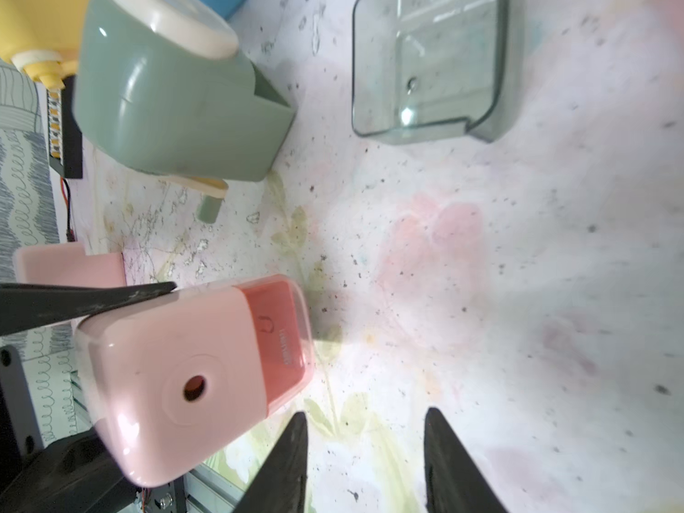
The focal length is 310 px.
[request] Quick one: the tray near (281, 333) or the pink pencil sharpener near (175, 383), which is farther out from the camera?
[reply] the tray
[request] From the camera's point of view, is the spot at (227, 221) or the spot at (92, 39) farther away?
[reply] the spot at (227, 221)
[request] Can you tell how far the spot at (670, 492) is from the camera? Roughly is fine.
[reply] 93 mm
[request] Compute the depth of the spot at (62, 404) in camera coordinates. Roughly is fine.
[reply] 574 mm
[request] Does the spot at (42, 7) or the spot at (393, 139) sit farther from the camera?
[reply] the spot at (42, 7)
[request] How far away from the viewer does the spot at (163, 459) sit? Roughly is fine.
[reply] 107 mm
